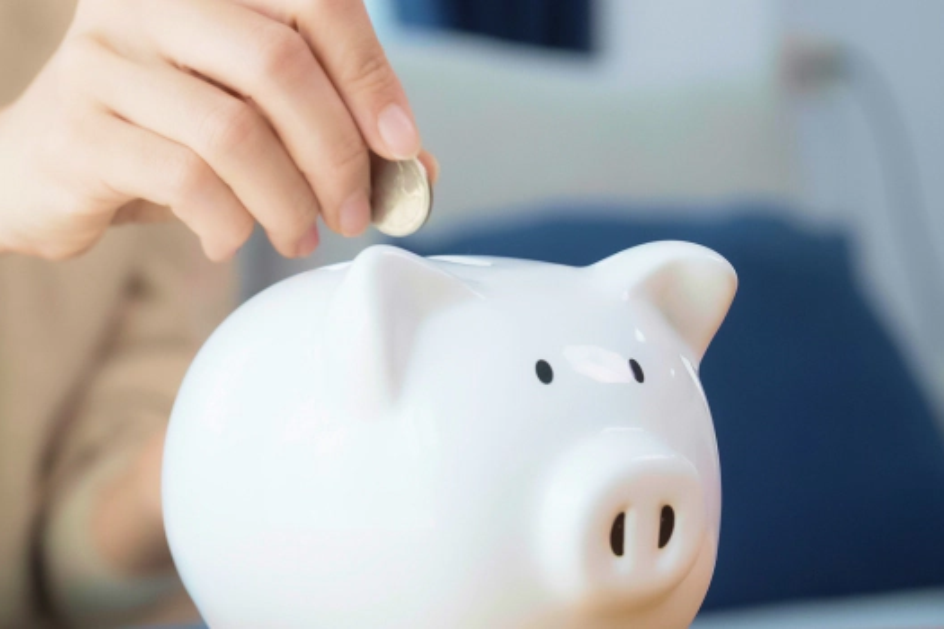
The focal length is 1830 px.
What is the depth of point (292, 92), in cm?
50.9
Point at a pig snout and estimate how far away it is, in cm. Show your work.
Location: (619, 522)
Endpoints: (570, 602), (664, 444)
Size in pixels = sqrt((664 - 570)^2 + (602 - 444)^2) = 184 px
Real size ≈ 4.8 cm
Depth = focal length * real size / size in pixels = 1830 * 4.8 / 184 = 47.7 cm
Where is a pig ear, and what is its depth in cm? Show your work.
Location: (380, 324)
Endpoints: (338, 401), (418, 256)
Size in pixels = sqrt((418 - 338)^2 + (401 - 256)^2) = 166 px
Real size ≈ 4.4 cm
Depth = focal length * real size / size in pixels = 1830 * 4.4 / 166 = 48.5 cm
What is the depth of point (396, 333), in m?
0.486
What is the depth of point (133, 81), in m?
0.520
